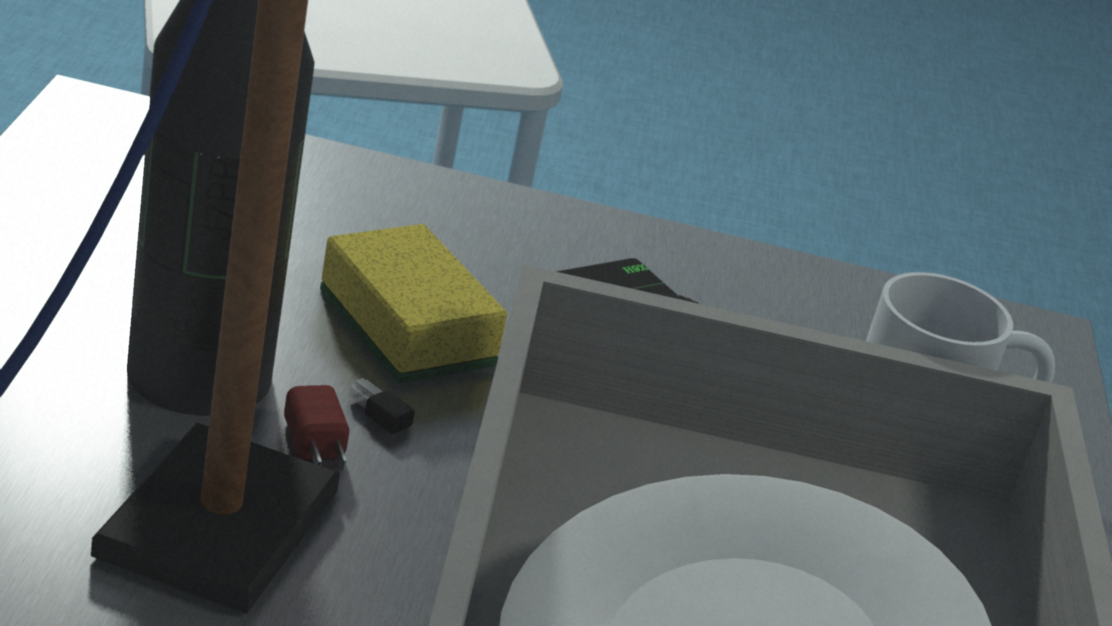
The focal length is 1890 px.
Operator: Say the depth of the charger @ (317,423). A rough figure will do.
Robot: 37 in.
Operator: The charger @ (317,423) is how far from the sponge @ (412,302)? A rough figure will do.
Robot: 4 in.
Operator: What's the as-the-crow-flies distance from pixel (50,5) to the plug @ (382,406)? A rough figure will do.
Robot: 87 in.
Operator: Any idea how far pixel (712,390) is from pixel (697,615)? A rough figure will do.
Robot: 8 in.
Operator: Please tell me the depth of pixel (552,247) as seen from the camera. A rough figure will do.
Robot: 47 in.
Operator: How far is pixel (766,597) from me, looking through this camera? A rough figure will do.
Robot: 34 in.
